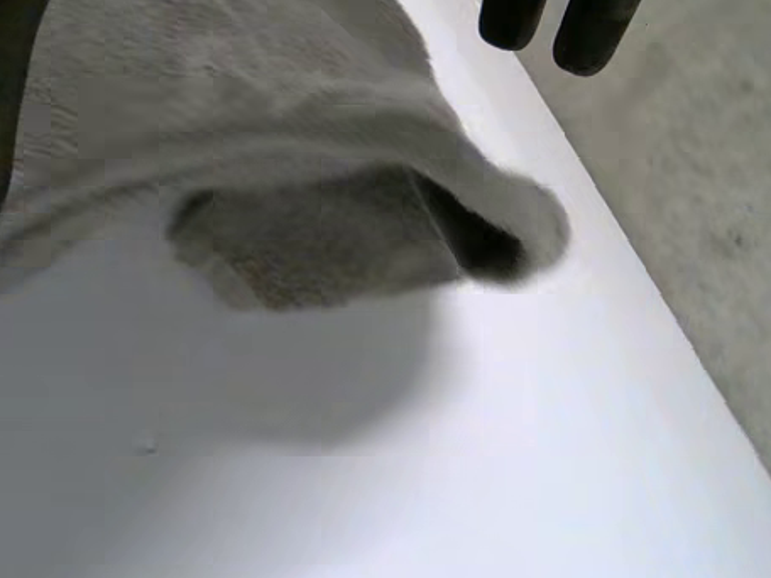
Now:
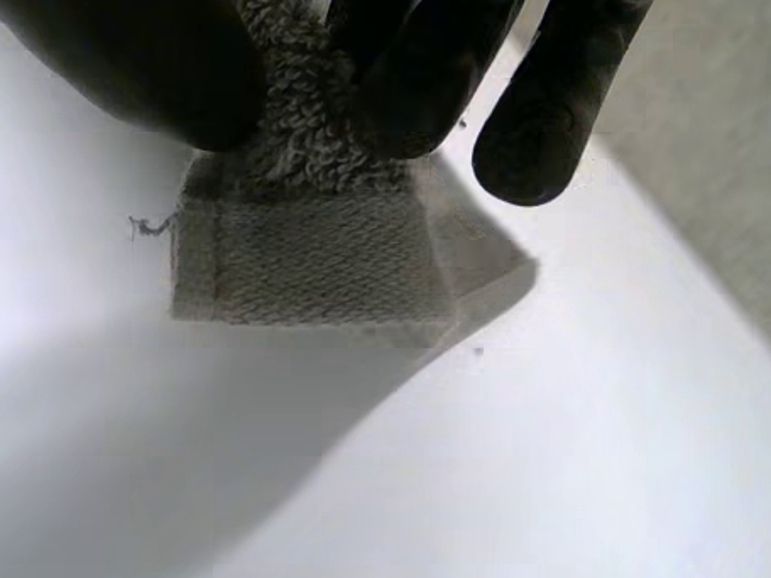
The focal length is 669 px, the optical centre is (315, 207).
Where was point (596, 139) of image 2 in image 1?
[707, 352]
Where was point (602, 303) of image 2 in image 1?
[715, 535]
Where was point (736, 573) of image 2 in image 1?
out of view
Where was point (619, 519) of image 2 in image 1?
out of view
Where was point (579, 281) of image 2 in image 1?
[689, 499]
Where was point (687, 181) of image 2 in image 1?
out of view
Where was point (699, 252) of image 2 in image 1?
out of view
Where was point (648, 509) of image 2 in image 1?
out of view
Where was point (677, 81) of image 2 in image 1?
out of view
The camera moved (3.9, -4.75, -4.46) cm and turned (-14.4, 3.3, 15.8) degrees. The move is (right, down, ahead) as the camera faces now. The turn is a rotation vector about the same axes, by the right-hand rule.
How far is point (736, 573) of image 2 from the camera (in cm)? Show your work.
In image 1: out of view, so can't triangulate
Depth ≈ 39.2 cm
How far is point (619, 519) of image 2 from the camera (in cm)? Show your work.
In image 1: out of view, so can't triangulate
Depth ≈ 36.4 cm
